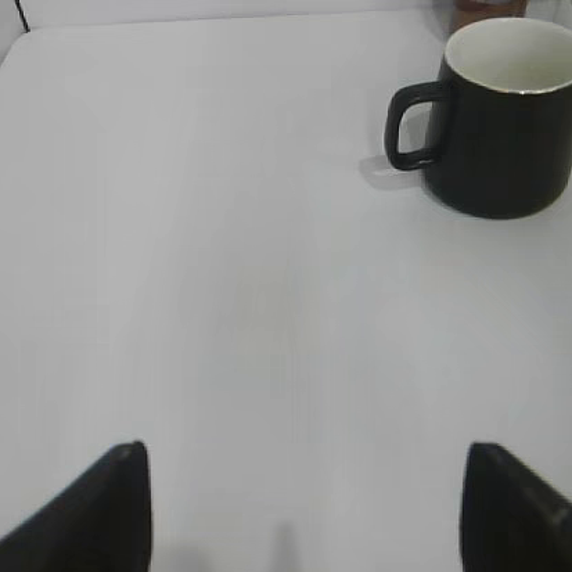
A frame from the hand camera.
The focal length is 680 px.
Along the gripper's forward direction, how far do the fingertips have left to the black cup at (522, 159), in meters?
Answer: 0.290
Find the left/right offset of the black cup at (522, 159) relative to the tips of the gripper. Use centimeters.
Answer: right 12.7
